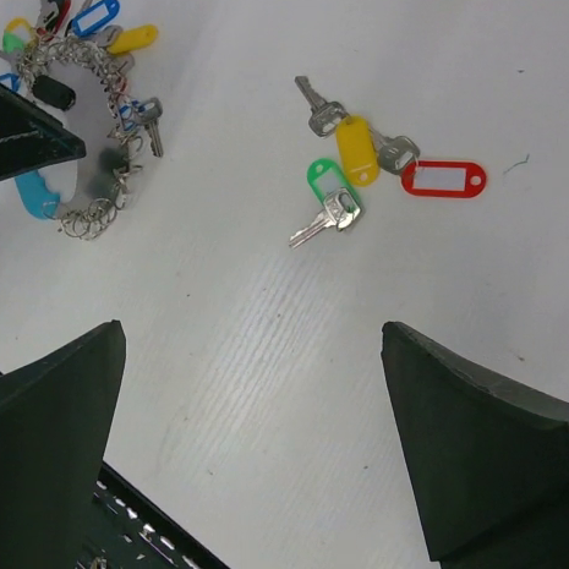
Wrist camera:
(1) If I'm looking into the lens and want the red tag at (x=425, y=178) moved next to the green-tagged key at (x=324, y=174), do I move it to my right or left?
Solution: right
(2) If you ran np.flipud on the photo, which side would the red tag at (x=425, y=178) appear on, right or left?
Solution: right
